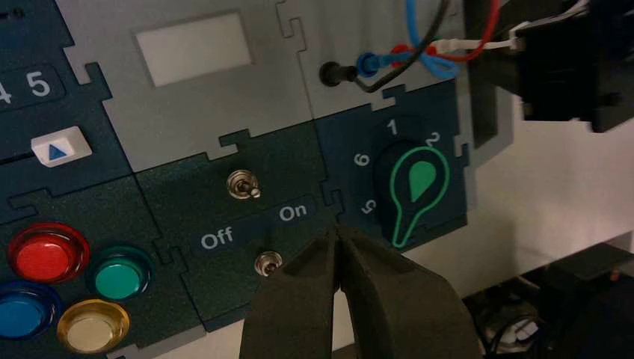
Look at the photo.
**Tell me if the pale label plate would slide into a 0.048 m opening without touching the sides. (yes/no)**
Yes

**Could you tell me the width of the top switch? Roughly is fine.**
My estimate is 0.02 m.

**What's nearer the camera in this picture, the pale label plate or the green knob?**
The pale label plate, it seems.

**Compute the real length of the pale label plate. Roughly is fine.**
around 0.05 m

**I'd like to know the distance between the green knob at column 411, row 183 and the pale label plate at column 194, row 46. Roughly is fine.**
Close to 0.14 m.

